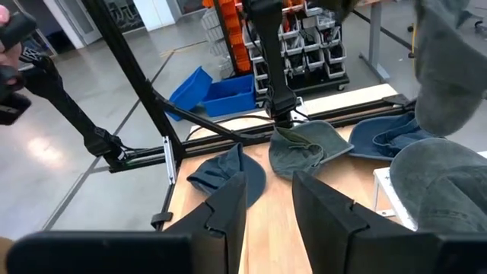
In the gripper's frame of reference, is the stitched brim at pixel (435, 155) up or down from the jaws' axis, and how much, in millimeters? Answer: down by 105
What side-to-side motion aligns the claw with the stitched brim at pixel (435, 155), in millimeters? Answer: right by 294
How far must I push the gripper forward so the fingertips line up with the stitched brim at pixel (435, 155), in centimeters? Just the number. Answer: 25.5
